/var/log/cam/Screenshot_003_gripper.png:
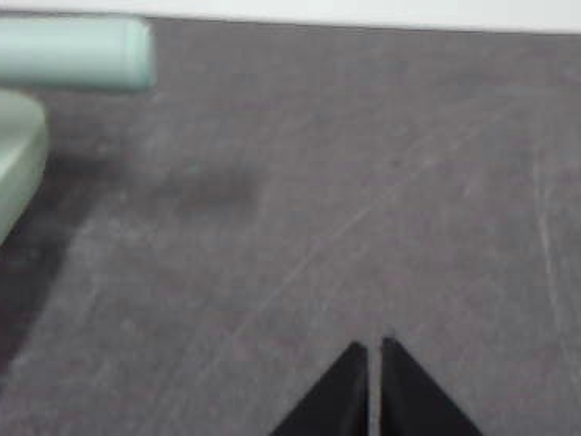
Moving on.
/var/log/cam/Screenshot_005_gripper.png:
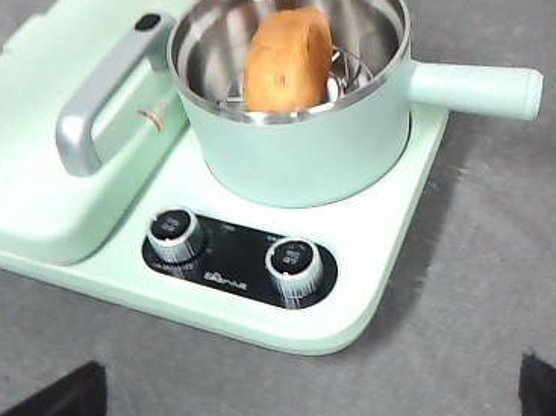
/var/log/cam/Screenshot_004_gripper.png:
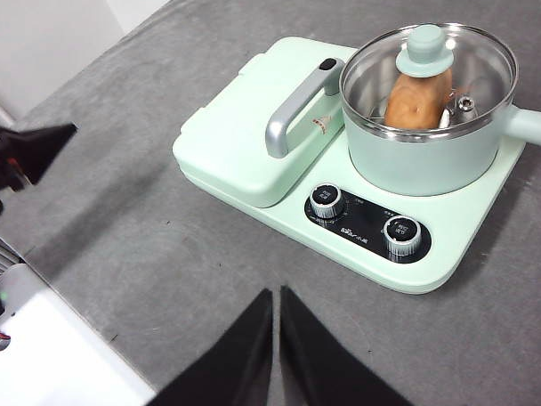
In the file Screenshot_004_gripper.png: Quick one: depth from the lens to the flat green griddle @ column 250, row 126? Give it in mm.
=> 477
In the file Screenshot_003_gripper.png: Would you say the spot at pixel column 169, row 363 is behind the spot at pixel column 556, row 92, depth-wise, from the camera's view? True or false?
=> False
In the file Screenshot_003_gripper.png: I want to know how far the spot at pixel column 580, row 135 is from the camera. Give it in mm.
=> 497
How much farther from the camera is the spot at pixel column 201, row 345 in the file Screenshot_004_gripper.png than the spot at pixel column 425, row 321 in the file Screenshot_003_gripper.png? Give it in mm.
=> 101
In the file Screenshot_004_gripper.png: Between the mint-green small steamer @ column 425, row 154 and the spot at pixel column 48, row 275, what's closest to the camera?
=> mint-green small steamer @ column 425, row 154
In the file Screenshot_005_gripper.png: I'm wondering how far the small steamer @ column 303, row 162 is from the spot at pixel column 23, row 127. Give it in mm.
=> 213
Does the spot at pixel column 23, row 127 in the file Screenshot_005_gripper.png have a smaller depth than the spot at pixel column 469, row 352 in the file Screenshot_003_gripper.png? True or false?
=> False
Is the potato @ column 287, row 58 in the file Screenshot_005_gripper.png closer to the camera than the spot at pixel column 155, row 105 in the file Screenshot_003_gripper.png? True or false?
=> True
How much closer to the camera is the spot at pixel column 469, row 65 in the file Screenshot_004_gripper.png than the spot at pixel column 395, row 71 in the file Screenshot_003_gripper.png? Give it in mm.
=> 212
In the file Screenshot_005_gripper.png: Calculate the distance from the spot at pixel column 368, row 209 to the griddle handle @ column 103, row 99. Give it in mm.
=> 187
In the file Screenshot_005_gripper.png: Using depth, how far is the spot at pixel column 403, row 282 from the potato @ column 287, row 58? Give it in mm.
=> 171
